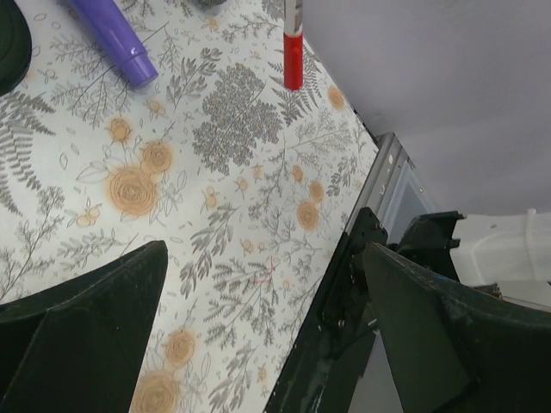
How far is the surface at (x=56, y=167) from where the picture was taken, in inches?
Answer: roughly 10.1 in
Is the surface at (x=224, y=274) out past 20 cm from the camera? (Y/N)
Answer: Y
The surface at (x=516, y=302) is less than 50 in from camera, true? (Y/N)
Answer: Y
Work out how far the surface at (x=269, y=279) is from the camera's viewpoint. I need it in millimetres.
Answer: roughly 371 mm
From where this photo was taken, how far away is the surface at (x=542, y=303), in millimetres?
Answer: roughly 574 mm
